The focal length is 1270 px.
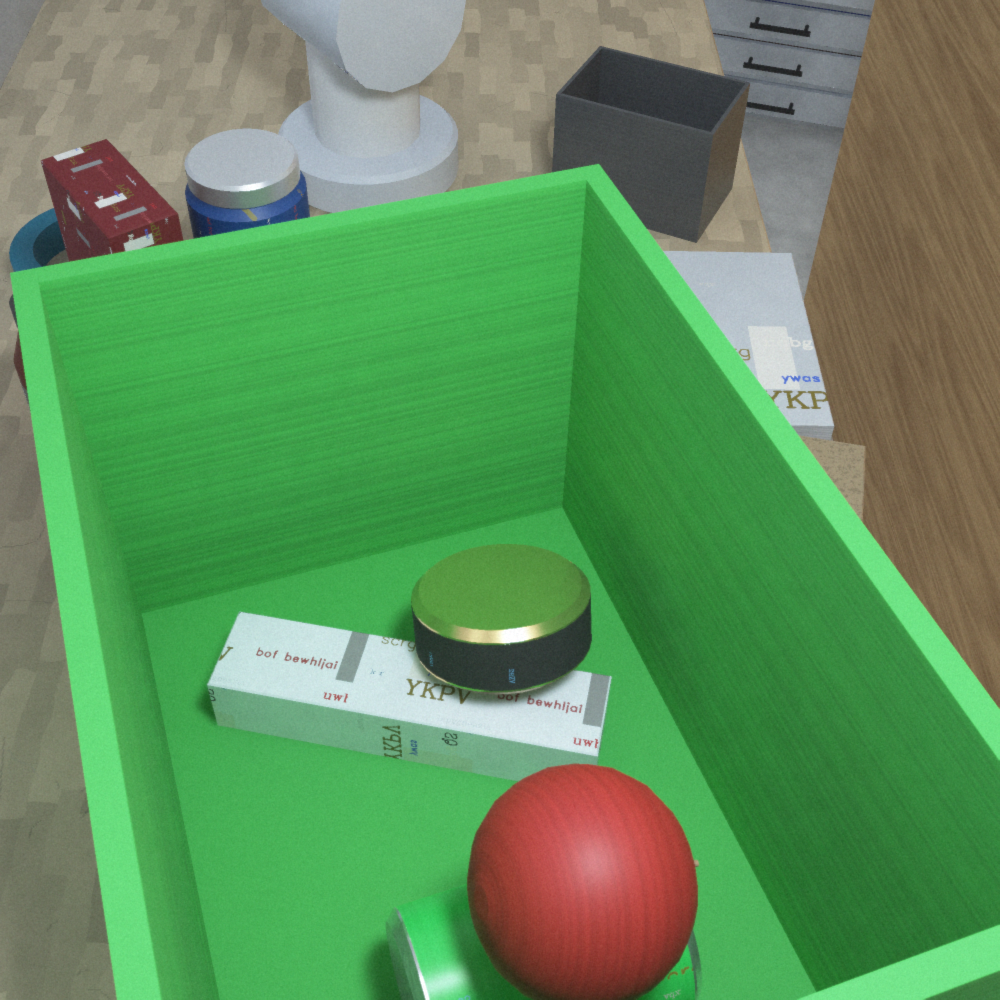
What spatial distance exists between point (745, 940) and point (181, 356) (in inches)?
14.06

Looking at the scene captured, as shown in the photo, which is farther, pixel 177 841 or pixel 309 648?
pixel 309 648

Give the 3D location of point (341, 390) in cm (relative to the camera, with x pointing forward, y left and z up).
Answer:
(60.8, 7.6, 5.3)

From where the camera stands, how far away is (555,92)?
105.3 centimetres

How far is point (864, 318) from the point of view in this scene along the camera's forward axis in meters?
1.804

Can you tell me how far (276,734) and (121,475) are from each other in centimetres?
14.6

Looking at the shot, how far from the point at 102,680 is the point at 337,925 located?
224 millimetres

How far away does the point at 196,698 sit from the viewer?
63.5cm

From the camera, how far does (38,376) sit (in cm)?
47.4

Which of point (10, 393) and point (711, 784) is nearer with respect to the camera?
point (711, 784)

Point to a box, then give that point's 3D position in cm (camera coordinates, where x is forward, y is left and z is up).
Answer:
[397,702], at (59.2, 4.8, -9.5)

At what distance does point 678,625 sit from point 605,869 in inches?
7.82

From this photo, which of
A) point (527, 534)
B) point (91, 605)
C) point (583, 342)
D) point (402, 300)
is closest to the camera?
point (91, 605)

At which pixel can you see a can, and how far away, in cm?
(502, 618), 57.1 cm

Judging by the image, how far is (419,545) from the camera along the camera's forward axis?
706mm

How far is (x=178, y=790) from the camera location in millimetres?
599

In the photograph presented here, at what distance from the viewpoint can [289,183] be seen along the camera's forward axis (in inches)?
27.66

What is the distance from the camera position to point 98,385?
0.558 meters

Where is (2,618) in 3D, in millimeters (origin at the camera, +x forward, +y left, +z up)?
(671, 264, -63)
